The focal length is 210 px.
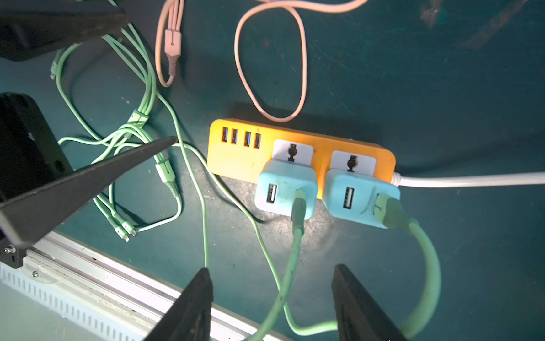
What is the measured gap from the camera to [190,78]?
22.0 centimetres

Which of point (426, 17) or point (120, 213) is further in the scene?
point (120, 213)

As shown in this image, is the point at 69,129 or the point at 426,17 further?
the point at 69,129

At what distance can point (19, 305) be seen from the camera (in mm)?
348

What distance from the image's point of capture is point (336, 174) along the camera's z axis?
0.481ft

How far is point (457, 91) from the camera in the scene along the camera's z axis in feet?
0.58

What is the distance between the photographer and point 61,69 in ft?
0.81

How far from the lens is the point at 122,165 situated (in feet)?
0.39

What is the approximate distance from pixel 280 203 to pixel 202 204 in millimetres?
130

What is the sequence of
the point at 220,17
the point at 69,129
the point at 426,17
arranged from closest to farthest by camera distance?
the point at 426,17
the point at 220,17
the point at 69,129

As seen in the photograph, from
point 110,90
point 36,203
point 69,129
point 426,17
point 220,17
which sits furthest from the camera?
point 69,129

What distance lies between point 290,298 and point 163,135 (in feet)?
0.74

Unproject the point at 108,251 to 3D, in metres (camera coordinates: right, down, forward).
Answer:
(-0.226, 0.103, 0.288)

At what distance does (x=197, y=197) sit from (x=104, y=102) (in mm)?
156

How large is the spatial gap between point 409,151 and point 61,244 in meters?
0.46

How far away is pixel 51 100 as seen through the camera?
0.26m

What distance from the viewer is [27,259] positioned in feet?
1.06

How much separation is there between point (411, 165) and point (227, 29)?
213 millimetres

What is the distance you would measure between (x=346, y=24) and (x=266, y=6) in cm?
7.5

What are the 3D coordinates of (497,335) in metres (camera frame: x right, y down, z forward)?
(0.210, 0.144, 0.208)

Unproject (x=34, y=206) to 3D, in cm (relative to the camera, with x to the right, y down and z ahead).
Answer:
(-10.0, 1.4, 8.7)

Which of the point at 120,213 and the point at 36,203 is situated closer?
the point at 36,203

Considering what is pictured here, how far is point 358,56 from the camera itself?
18.7cm
